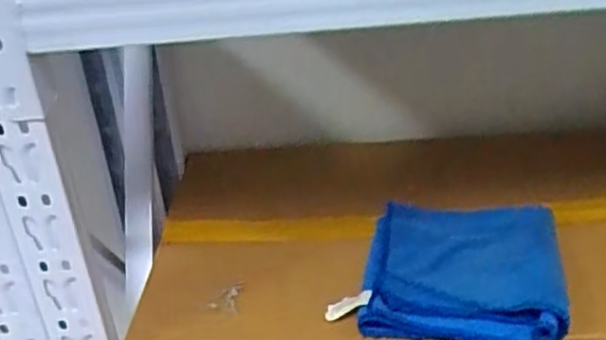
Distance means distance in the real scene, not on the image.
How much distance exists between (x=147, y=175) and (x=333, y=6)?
55.5cm

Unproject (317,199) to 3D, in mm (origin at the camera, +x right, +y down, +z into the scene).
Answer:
(21, 43, 1043)

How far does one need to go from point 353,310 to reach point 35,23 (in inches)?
13.56

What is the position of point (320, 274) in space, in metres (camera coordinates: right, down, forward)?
(0.017, 0.104, 0.703)

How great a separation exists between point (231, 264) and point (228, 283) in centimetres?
3.3

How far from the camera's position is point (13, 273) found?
22.33 inches

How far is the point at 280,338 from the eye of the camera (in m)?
0.618

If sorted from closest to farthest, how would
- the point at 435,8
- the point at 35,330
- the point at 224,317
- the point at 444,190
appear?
the point at 435,8 < the point at 35,330 < the point at 224,317 < the point at 444,190

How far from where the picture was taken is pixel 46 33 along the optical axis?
472mm

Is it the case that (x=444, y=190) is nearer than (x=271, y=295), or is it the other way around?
(x=271, y=295)

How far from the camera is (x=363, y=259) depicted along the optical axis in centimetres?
69.8

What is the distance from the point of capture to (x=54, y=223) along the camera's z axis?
0.544 m

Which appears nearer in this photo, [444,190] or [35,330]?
[35,330]

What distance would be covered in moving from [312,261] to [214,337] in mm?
147

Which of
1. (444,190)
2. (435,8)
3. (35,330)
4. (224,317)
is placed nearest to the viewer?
(435,8)

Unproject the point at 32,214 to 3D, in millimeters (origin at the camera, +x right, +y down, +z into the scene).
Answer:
(-207, 34, 540)

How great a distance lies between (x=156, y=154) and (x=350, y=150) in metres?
0.269

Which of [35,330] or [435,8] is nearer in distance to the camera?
[435,8]

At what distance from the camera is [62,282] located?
0.573 metres

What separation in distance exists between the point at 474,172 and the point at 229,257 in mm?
454

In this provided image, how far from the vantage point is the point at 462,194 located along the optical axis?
1.054 metres

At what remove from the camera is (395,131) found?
1.160 m

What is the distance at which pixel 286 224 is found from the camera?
0.790m
